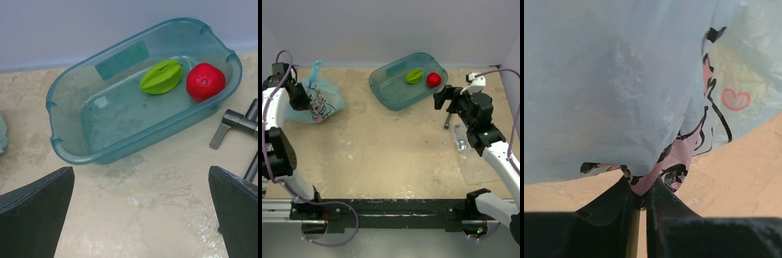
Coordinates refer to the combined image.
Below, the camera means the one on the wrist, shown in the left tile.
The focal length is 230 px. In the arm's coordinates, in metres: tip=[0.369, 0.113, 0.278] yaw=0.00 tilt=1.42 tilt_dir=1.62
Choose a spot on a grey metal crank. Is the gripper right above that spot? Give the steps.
Grey metal crank: at (246, 126)
Where the gripper would land: (191, 242)
Error right in the image ≈ 0.118 m
Error up in the image ≈ 0.171 m
Image right, in the arm's axes = (cos(yaw), sin(yaw)) = (cos(0.00), sin(0.00)) = (1.000, 0.000)
Image up, in the arm's axes = (-sin(yaw), cos(yaw)) = (0.000, 1.000)
Move = error right · image right + error up · image up = 0.118 · (1.000, 0.000) + 0.171 · (0.000, 1.000) = (0.118, 0.171) m
New position = tip + move = (0.369, 0.113) + (0.118, 0.171) = (0.487, 0.284) m
Length of the move = √(0.118² + 0.171²) = 0.208 m
Lined up (within 0.02 m)? 0.208 ≥ 0.02, so no
